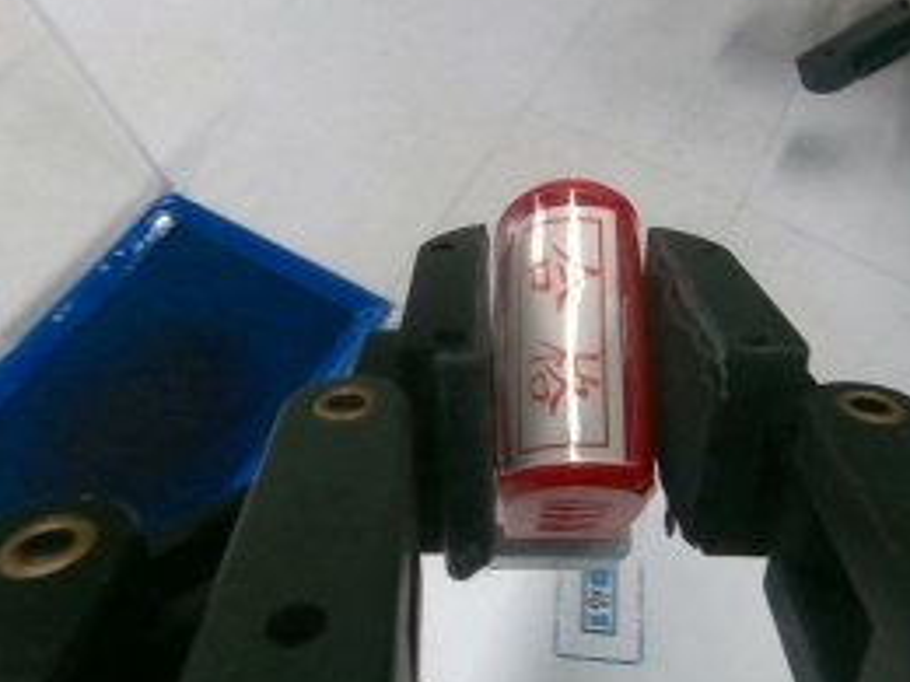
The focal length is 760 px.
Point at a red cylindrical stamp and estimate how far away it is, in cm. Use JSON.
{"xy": [572, 435], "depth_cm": 9.8}
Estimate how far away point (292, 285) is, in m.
0.23
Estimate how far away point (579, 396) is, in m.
0.10
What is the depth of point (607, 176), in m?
0.28
